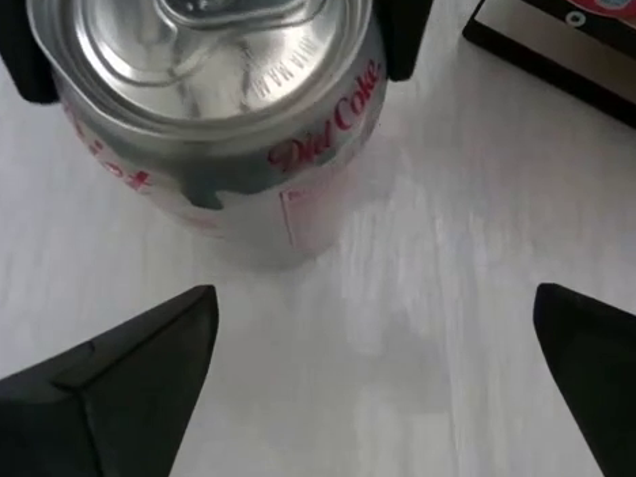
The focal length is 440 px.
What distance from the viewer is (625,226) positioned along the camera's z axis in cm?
18.7

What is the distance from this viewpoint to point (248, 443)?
0.167 metres

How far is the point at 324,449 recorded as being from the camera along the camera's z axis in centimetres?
16.7

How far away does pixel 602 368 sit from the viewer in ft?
0.275

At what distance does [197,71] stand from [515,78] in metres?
0.175

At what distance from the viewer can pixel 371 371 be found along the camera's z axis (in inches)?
6.81

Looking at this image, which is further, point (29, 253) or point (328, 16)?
point (29, 253)

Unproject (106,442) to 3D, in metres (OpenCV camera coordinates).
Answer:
(-0.030, 0.029, 0.062)

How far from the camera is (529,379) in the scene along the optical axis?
174 mm

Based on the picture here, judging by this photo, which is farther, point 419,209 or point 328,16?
point 419,209

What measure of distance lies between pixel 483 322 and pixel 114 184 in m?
0.163

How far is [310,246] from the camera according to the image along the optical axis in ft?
0.594

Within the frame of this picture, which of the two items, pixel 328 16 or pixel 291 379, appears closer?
pixel 328 16

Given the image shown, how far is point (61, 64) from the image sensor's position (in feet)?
0.234

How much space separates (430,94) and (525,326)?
0.109 meters

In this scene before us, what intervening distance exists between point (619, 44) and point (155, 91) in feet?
0.575

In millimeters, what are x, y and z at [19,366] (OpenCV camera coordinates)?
(-114, 49, 170)

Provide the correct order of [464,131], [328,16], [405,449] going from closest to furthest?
[328,16]
[405,449]
[464,131]

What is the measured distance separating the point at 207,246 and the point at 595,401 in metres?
0.142

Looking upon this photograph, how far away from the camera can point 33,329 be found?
0.567 feet

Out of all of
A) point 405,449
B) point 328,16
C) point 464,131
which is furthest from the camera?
point 464,131

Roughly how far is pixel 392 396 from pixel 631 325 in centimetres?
10.3

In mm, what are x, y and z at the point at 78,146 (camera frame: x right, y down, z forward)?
(-101, -39, 187)
